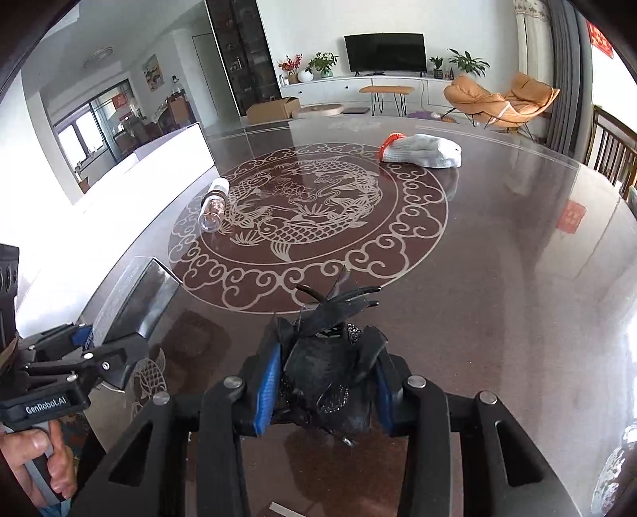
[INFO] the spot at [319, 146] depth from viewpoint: 37.1 centimetres.
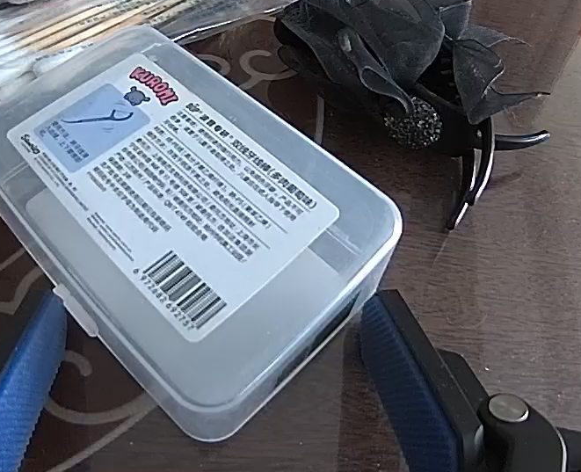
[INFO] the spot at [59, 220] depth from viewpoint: 8.8 centimetres.
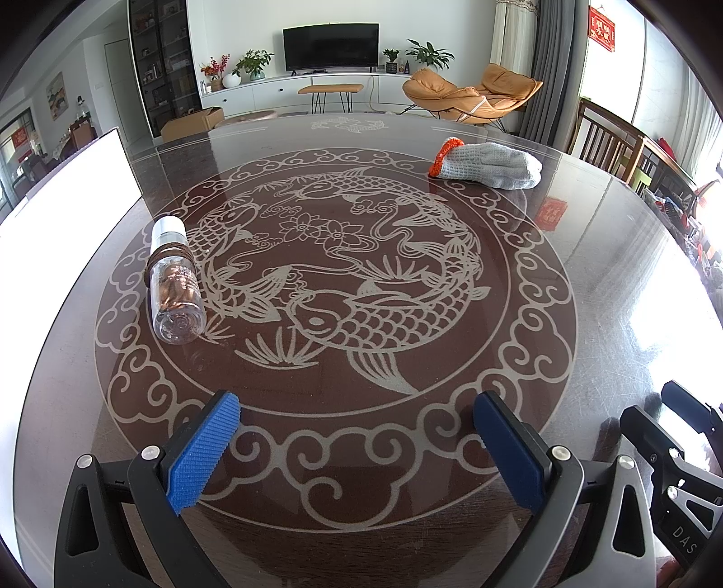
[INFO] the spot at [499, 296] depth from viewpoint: 14.7 centimetres.
